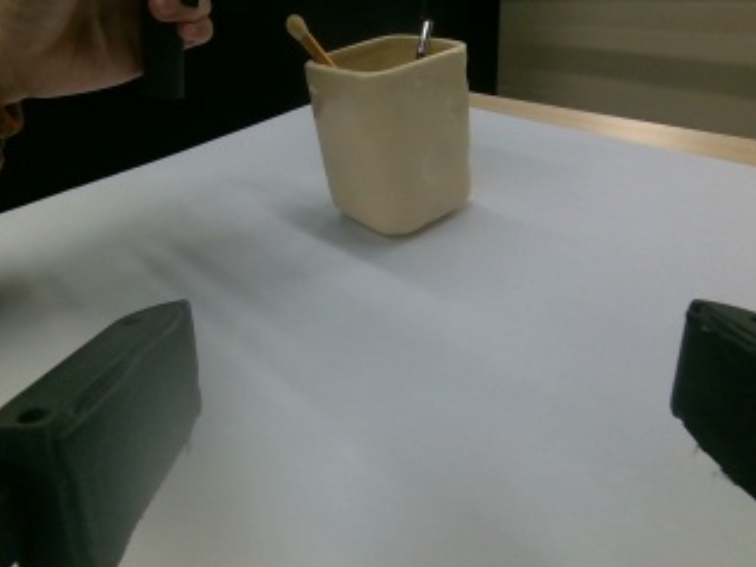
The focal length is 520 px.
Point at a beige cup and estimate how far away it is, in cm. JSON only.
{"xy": [391, 96], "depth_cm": 29.3}
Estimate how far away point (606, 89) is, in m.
1.437
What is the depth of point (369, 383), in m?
0.246
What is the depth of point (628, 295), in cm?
27.3
